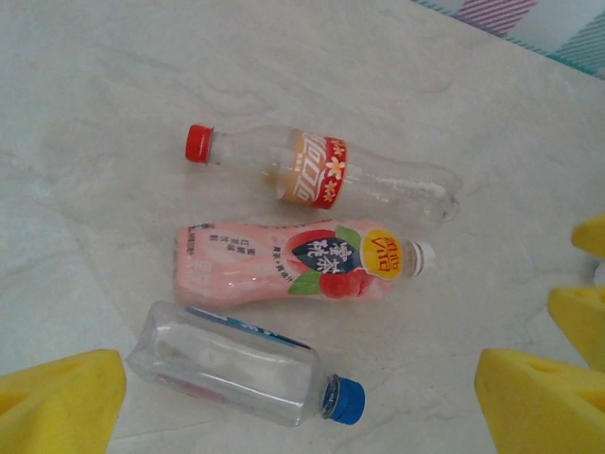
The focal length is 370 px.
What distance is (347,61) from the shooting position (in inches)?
16.67

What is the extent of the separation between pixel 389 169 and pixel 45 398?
29.9 centimetres

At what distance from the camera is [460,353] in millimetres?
345

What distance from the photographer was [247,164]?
30.6 cm

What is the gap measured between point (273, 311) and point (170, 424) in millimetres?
109

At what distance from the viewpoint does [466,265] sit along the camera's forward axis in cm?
38.0

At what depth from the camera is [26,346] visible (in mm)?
250

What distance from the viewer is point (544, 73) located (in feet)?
1.745

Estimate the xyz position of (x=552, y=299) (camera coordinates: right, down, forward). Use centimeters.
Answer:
(12.7, 3.5, 18.2)

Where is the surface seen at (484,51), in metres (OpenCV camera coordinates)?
(0.258, -0.243, 0.506)

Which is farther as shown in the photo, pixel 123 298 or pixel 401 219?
pixel 401 219

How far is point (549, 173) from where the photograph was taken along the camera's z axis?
1.520 feet

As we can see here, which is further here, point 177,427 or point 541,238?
point 541,238

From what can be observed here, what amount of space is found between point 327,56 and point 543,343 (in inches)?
15.07

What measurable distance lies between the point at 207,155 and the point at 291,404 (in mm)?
193

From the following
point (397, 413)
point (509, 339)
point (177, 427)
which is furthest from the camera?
point (509, 339)

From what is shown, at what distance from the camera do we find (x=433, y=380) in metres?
0.328
